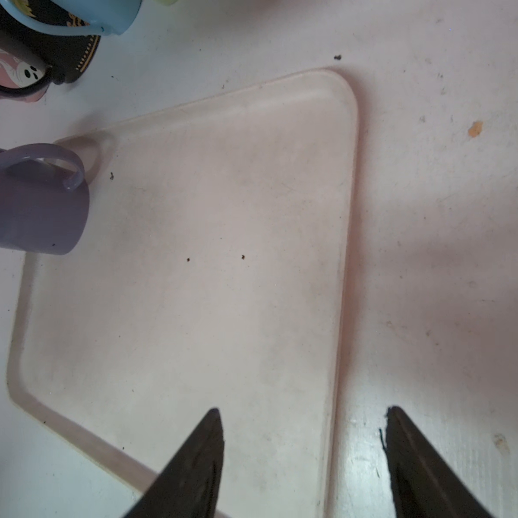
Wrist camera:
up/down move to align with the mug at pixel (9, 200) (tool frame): up by 1.8 cm
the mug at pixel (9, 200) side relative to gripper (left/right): left
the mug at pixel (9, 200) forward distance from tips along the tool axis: 18.4 cm
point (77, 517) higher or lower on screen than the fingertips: lower
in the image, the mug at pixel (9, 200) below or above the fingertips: above
